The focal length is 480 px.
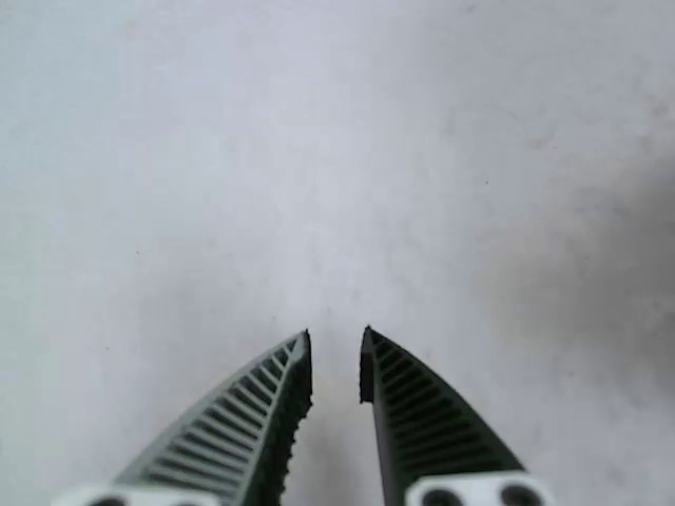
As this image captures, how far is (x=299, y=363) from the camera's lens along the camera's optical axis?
113mm

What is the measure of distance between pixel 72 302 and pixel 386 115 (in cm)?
17.4

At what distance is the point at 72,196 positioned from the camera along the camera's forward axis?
251mm

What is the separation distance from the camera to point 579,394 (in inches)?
6.66

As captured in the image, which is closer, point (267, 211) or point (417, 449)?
point (417, 449)

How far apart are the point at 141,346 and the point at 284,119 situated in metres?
0.125

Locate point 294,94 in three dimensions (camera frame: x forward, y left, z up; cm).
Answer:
(23.5, 1.5, 7.5)

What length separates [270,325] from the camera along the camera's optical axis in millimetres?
204

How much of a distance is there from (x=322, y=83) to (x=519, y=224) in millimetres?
113

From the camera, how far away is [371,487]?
177 millimetres

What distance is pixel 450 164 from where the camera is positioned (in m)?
0.206

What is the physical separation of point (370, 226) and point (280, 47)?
0.109m

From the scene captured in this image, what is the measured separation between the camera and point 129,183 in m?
0.244

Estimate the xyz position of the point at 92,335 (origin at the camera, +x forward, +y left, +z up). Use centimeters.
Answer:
(22.4, 10.9, -4.1)

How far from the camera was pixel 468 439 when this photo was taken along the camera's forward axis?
3.67 inches

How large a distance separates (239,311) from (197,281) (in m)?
0.026

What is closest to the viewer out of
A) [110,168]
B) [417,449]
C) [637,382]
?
[417,449]

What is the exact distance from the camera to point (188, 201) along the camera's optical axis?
23.3cm

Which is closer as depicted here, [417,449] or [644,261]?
[417,449]

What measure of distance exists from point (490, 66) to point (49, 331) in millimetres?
239

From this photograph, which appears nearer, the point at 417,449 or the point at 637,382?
the point at 417,449

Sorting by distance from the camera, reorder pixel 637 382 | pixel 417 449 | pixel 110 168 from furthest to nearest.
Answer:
pixel 110 168
pixel 637 382
pixel 417 449

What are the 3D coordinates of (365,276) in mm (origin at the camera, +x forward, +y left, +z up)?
(201, -16, -12)
